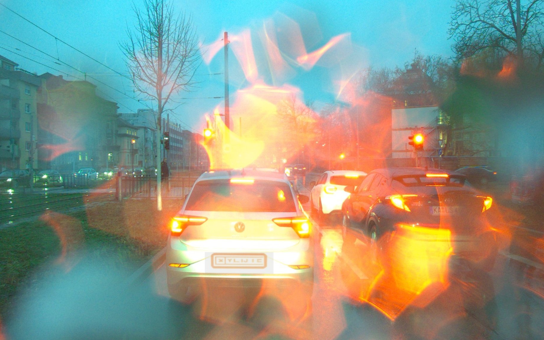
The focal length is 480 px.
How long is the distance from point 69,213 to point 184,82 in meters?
5.18

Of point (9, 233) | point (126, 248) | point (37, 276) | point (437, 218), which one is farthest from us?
point (9, 233)

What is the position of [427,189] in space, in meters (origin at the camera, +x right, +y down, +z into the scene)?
(2.19, 0.26, 6.74)

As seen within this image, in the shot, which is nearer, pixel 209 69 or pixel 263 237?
pixel 263 237

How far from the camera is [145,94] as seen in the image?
14.2m

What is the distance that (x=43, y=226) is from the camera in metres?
11.4

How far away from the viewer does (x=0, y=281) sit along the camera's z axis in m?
6.15

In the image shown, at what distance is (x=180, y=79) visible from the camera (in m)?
14.7

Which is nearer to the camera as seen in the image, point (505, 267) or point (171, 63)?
point (505, 267)

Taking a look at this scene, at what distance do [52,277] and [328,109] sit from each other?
30.7 ft

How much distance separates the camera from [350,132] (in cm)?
1374

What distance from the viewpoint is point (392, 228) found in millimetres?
6772

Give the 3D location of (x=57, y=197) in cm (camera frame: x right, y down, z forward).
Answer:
(-1077, 133, 2421)

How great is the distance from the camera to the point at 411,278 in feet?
21.8

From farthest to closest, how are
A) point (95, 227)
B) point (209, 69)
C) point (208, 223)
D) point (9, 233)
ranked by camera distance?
point (209, 69), point (95, 227), point (9, 233), point (208, 223)

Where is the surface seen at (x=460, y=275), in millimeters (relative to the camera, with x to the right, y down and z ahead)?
(2539, 1365, 6486)

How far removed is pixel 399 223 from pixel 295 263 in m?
2.23

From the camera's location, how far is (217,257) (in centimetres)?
506

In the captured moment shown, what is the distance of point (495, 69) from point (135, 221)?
440 inches

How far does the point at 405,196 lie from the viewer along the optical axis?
22.4 feet

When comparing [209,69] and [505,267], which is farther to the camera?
[209,69]

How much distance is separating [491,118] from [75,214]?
12.9 meters

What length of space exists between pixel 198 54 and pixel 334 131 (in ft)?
15.0
